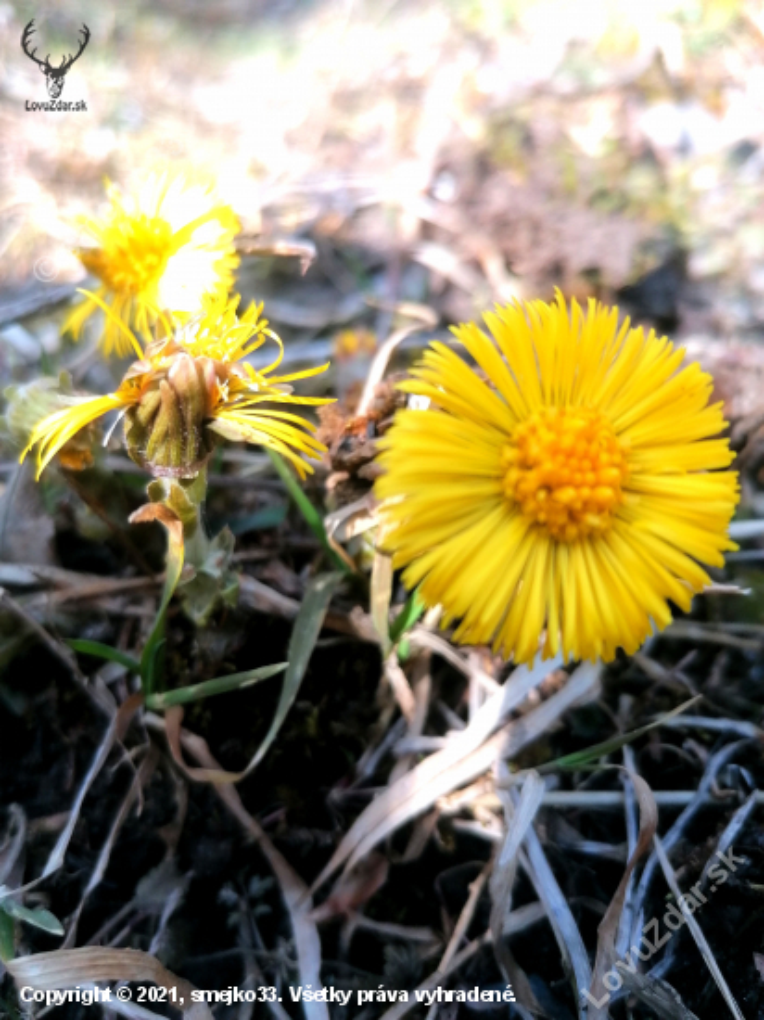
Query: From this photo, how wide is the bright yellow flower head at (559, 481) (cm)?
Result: 3.0
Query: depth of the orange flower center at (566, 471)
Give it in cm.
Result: 7.7
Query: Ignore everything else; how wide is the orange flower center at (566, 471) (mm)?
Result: 10
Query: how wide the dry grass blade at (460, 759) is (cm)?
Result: 0.4
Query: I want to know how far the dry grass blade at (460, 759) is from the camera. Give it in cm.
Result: 9.1
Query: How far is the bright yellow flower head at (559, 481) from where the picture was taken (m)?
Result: 0.077
